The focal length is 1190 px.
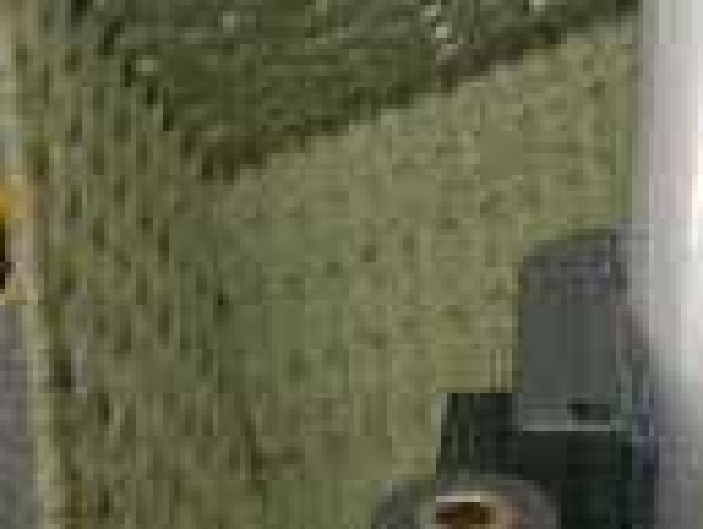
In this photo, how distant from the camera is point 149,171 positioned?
33.0 cm

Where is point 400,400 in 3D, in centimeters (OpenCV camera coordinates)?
(1.4, 3.7, 32.0)

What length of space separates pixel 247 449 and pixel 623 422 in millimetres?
250

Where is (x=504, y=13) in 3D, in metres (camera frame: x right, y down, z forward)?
(0.048, -0.077, 0.359)

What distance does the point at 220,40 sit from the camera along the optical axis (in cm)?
34.9

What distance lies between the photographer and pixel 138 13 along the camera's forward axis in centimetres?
33.8

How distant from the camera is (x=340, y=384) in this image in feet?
1.081

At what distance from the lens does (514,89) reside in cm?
36.2

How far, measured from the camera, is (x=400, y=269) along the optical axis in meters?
0.342

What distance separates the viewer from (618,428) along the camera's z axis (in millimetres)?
77

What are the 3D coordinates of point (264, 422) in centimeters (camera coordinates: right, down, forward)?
(-2.2, 4.3, 33.1)

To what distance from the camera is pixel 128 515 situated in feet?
0.734

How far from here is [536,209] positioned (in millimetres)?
337

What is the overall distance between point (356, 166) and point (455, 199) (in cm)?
3.6

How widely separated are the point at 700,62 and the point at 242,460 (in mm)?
238
